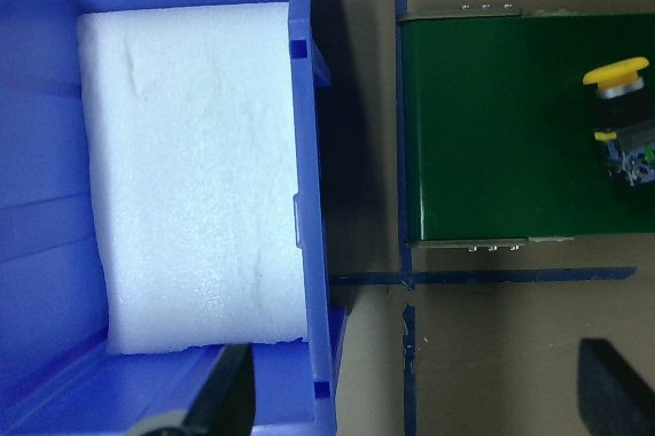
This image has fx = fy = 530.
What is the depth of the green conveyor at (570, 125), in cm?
34.9
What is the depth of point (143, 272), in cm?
39.3
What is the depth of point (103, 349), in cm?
39.9
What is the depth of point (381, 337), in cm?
42.9
